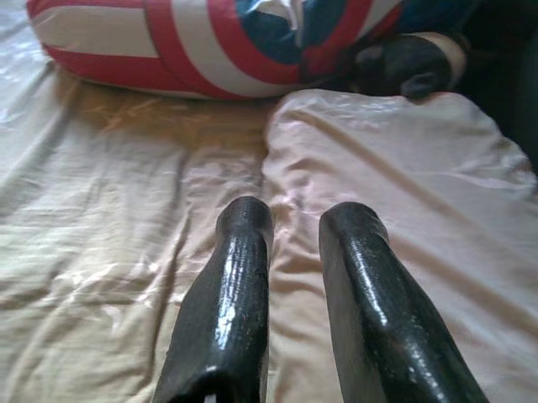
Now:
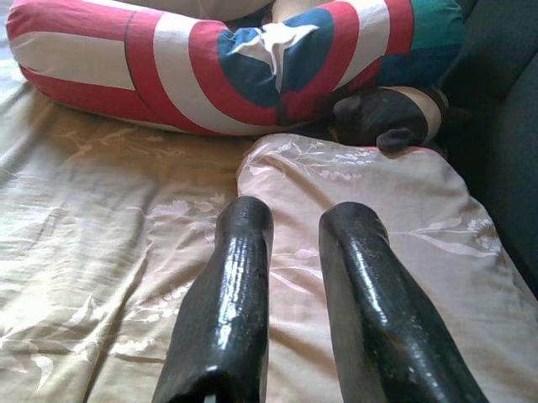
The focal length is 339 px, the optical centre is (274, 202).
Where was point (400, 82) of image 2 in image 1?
[420, 28]
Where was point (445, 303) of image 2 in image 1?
[486, 232]
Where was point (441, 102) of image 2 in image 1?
[463, 45]
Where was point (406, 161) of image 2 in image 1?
[433, 106]
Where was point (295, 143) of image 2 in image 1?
[320, 97]
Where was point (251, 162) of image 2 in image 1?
[279, 119]
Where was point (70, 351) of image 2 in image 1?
[134, 301]
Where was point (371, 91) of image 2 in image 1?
[392, 39]
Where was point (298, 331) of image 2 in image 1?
hidden
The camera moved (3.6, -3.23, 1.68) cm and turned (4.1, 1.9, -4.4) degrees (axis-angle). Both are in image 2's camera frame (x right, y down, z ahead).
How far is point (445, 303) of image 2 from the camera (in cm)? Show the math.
Match in image 1: (486, 232)
Lens distortion: small
Corrected for the turn = (486, 232) rotated by (-4.1, -1.9, 4.4) degrees = (469, 271)
Shift in y = 271 - 303 = -32 px
Pixels from centre = 271 - 202 = 69 px
Depth = (focal length * move down - pixels from centre * move ahead) / shift = (339 * (-3.23) - 69 * 1.68) / (-32) = (-1094.97 - 115.92) / (-32) = -1210.89 / (-32) = 37.8 cm
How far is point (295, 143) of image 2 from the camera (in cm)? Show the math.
Match in image 1: (320, 97)
Lens distortion: small
Corrected for the turn = (320, 97) rotated by (-4.1, -1.9, 4.4) degrees = (315, 127)
Shift in x = 315 - 295 = 20 px
Pixels from centre = 315 - 274 = 41 px
Depth = (focal length * move right - pixels from centre * move ahead) / shift = (339 * 3.6 - 41 * 1.68) / 20 = (1220.4 - 68.88) / 20 = 1151.52 / 20 = 57.6 cm
